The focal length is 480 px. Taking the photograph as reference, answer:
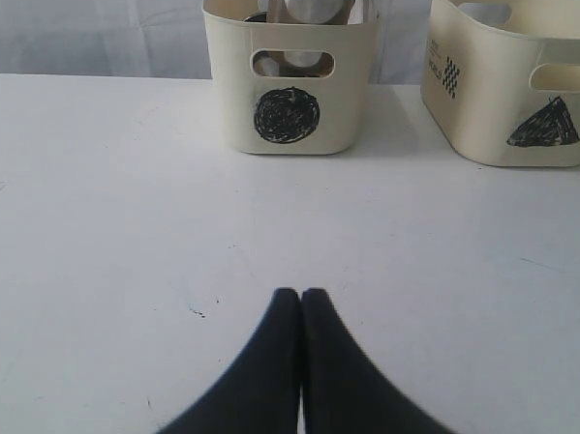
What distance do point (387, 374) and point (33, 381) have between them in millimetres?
213

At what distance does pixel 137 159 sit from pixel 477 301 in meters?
0.357

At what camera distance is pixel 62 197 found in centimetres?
44.3

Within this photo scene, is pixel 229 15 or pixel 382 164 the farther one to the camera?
pixel 229 15

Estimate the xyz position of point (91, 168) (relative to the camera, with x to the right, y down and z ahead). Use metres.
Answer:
(-0.201, -0.049, 0.486)

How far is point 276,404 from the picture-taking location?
0.071 meters

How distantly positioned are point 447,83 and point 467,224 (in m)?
0.192

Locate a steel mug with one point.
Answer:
(314, 0)

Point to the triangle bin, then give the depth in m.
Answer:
[543, 127], 0.473 m

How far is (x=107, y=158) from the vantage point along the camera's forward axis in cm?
50.5

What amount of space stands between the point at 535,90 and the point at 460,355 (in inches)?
10.77

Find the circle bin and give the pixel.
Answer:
(287,114)

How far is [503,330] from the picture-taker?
33.6 centimetres

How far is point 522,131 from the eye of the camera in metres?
0.477

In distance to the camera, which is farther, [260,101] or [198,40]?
[198,40]

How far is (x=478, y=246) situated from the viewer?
1.342 feet

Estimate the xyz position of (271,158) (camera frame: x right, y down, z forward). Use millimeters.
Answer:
(-20, -64, 515)

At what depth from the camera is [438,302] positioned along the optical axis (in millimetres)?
354

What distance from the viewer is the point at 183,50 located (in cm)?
74.4

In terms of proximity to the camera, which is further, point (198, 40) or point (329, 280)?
point (198, 40)
